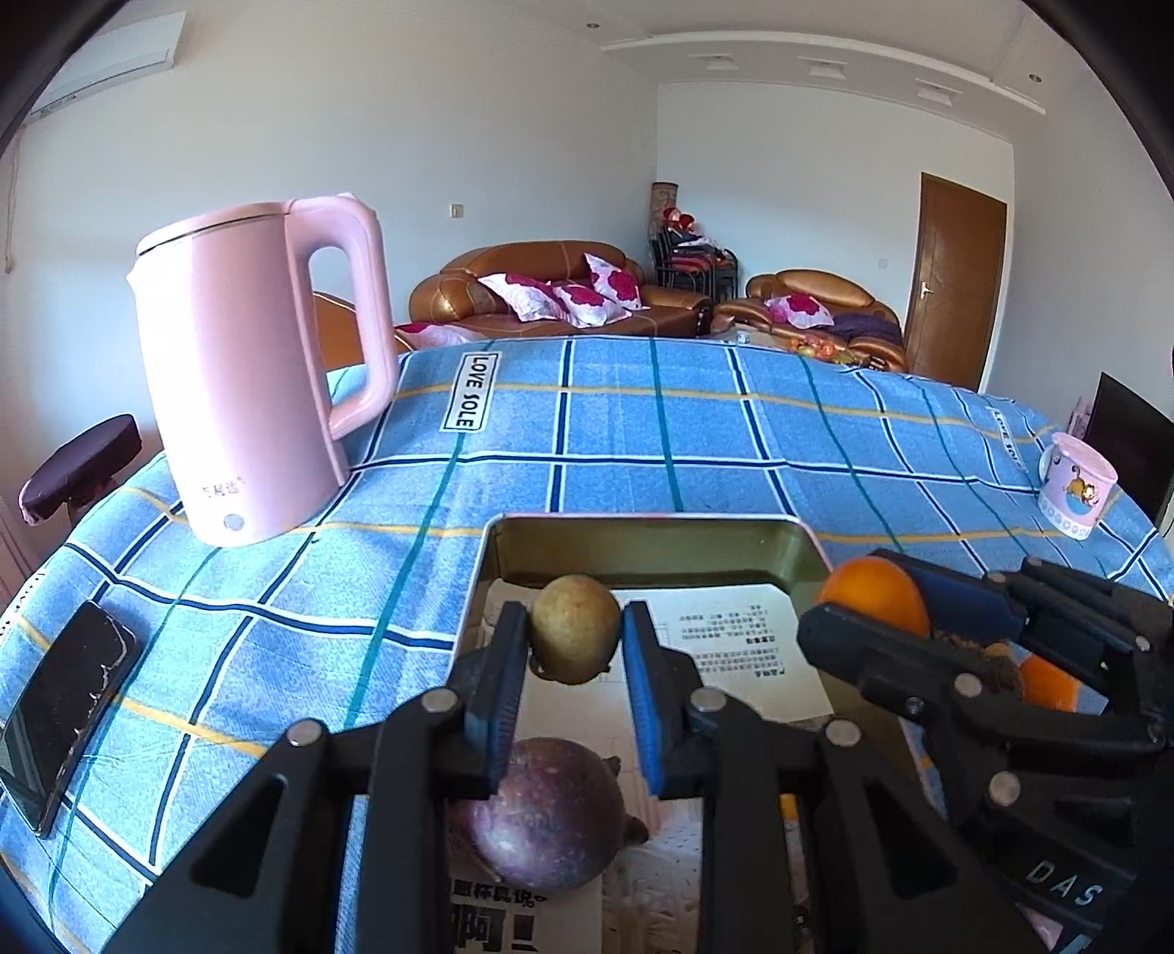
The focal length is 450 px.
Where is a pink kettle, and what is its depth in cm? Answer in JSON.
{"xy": [250, 428], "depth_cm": 22.4}
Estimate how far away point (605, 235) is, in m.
3.337
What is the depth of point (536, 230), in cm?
276.9
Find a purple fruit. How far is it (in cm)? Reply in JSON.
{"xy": [548, 833], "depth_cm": 9.0}
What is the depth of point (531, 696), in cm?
17.1
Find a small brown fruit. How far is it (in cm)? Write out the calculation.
Pixel: (577, 610)
Opposite edges: (575, 574), (575, 684)
Apparent size = 684 − 574 = 110 px
True size ≈ 2.9 cm
Distance from the camera = focal length × true size / apparent size = 450 × 2.9 / 110 = 11.9 cm
